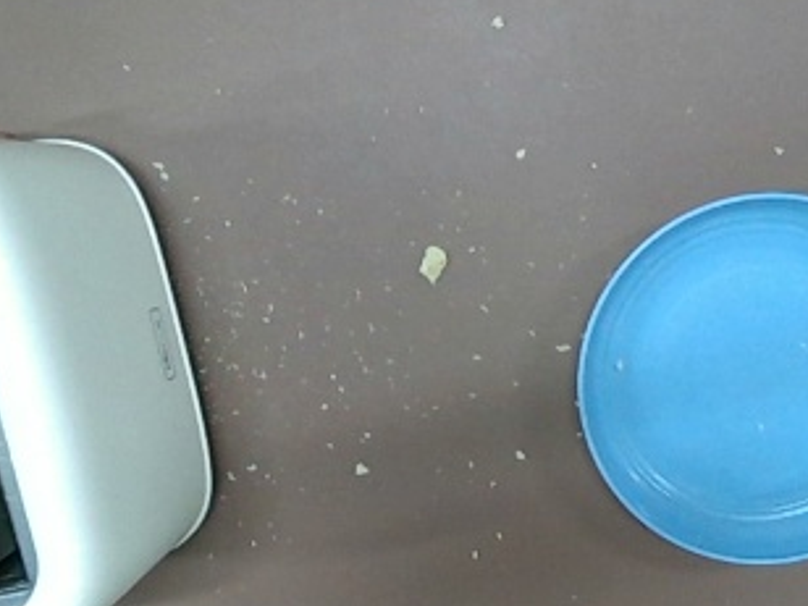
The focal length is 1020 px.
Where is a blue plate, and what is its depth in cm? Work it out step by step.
Pixel: (769, 373)
Edges: (767, 195), (767, 562)
Size in pixels = 562 - 195 = 367 px
Physical size: about 19.8 cm
Depth = focal length * physical size / size in pixels = 1020 * 19.8 / 367 = 55.0 cm
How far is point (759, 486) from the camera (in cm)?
55.7
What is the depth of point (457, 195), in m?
0.547
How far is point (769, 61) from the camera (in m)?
0.535
